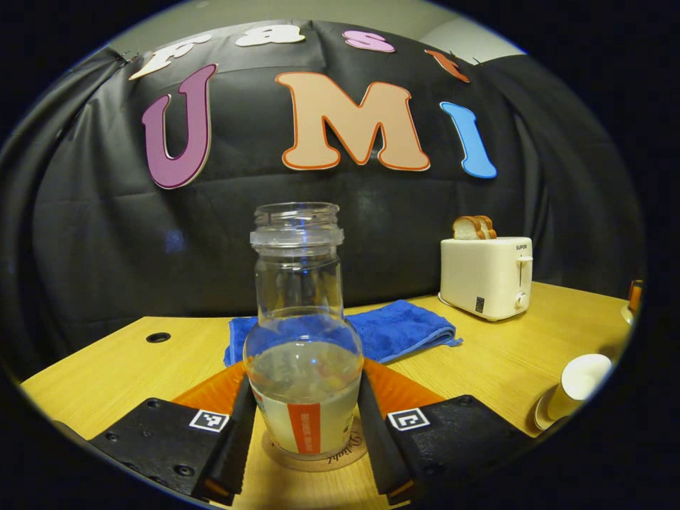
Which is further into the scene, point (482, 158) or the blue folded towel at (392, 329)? Point (482, 158).
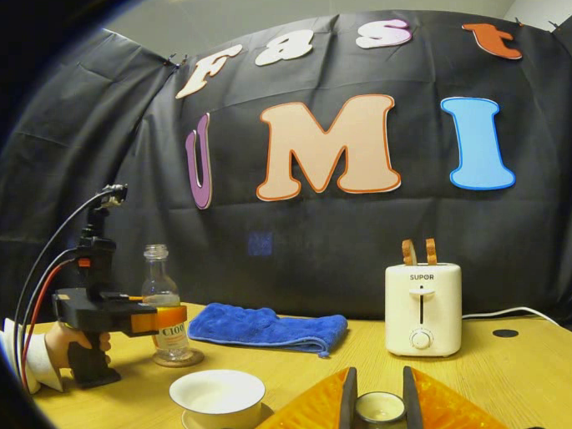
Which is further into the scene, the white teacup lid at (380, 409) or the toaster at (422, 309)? The toaster.
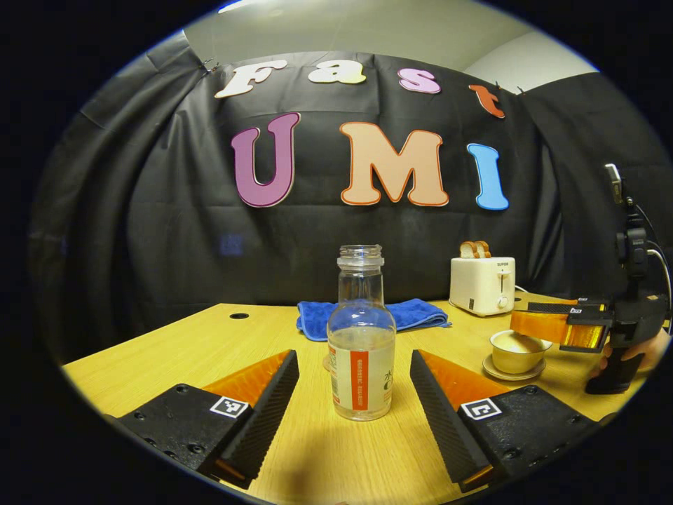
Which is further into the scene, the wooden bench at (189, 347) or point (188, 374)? The wooden bench at (189, 347).
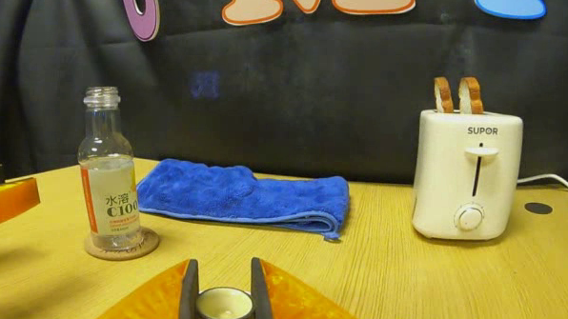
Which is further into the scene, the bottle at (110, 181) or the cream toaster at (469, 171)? The cream toaster.
